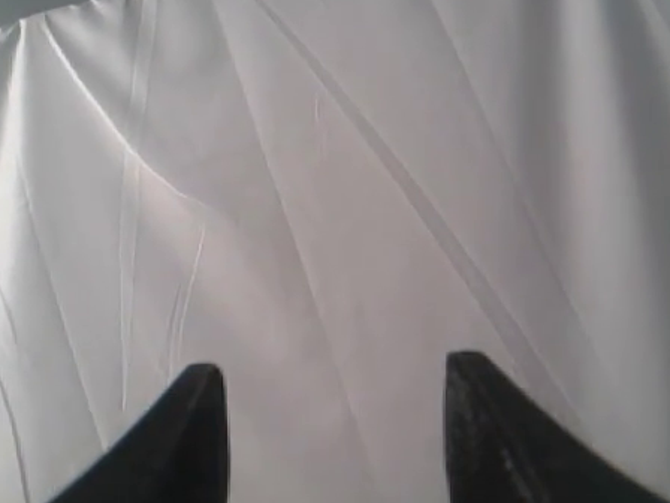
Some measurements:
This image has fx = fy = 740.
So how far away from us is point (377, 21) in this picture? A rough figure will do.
The depth of point (377, 21) is 88 cm.
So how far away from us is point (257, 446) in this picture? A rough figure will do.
The depth of point (257, 446) is 80 cm.
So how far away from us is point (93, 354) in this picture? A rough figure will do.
The depth of point (93, 354) is 84 cm.
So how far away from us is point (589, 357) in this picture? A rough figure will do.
The depth of point (589, 357) is 77 cm.
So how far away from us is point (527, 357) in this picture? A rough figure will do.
The depth of point (527, 357) is 77 cm.
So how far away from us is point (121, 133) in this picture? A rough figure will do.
The depth of point (121, 133) is 90 cm.
